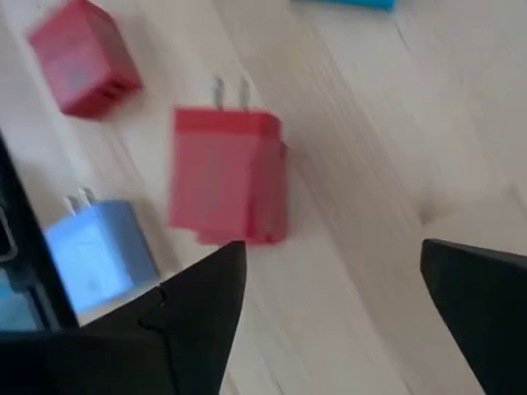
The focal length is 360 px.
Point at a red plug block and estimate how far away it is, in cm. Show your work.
Position in the image: (90, 71)
Opposite edges: (45, 77), (123, 42)
Apparent span = sqrt((123 - 45)^2 + (77 - 42)^2) = 85 px
True span ≈ 5.0 cm
Distance from the camera = focal length * true span / apparent span = 360 * 5.0 / 85 = 21.2 cm
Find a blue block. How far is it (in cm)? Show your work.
Position in the image: (102, 258)
Opposite edges: (82, 209), (118, 296)
Apparent span = sqrt((118 - 82)^2 + (296 - 209)^2) = 94 px
True span ≈ 5.4 cm
Distance from the camera = focal length * true span / apparent span = 360 * 5.4 / 94 = 20.7 cm
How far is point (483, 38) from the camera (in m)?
0.18
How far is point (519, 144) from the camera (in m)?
0.17
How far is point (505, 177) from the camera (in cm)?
17.7
